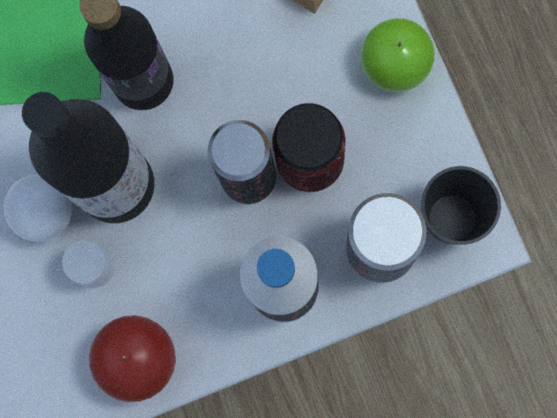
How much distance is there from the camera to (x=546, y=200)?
1.996 m

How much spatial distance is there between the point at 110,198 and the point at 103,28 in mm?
154

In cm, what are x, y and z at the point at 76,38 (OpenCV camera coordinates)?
(-19.7, -16.6, 119.2)

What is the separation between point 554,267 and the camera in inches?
77.93

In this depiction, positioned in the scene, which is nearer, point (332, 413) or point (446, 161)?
point (446, 161)

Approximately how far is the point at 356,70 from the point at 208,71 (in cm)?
14.3

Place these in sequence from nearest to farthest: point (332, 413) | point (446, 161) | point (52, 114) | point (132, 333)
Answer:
point (52, 114) < point (132, 333) < point (446, 161) < point (332, 413)

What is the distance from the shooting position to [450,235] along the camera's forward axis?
114.7cm

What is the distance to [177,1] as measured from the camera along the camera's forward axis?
1.197 m

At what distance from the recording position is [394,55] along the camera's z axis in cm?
111.6

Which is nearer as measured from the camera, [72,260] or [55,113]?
[55,113]

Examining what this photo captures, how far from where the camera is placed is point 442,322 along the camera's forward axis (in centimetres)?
197.4

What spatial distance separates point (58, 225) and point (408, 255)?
0.326m

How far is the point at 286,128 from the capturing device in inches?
41.84

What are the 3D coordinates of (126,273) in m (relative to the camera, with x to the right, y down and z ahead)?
(-0.144, 0.061, 1.159)

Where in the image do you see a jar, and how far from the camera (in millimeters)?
(309, 147), 1059 millimeters

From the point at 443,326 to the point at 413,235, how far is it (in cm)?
96.9

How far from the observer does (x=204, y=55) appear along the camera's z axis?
1.188m
